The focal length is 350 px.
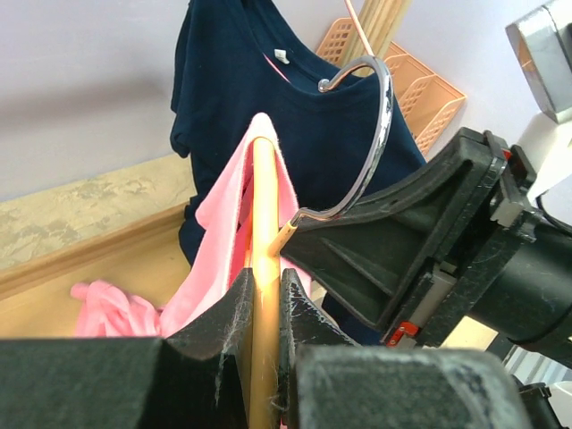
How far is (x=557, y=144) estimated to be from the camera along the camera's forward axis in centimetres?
12.3

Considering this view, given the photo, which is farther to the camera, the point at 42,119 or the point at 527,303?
the point at 42,119

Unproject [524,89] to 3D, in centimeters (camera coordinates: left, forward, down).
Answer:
(-42.7, 62.8, -23.3)

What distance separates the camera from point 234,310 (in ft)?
0.32

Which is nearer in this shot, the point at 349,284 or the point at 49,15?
the point at 349,284

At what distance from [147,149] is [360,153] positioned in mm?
528

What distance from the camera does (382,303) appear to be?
0.581 ft

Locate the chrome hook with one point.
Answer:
[379, 134]

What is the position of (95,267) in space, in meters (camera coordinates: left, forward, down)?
(0.313, 0.552, 0.080)

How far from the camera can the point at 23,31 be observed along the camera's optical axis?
450mm

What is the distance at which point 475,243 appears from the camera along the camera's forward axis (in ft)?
0.45

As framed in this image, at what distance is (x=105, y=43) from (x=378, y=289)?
559mm

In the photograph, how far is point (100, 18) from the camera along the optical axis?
49.3cm

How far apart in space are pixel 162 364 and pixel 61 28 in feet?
1.97

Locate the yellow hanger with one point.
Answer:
[263,206]

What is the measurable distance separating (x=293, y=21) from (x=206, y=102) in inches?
13.52

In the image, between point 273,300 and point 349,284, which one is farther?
point 349,284

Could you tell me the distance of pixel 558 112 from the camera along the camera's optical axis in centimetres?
12.0

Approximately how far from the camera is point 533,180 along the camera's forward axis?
0.12 meters
